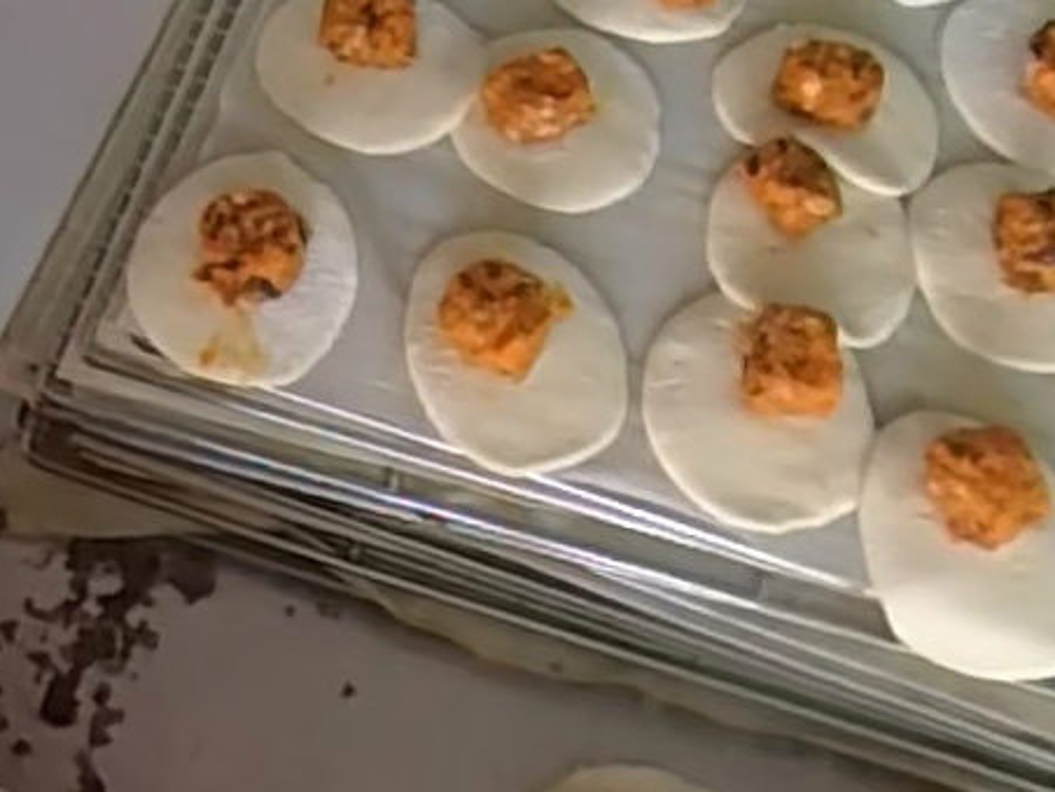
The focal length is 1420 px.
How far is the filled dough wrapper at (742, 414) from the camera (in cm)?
54.5
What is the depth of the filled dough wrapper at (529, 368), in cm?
55.7
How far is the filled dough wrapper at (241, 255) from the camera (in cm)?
57.0
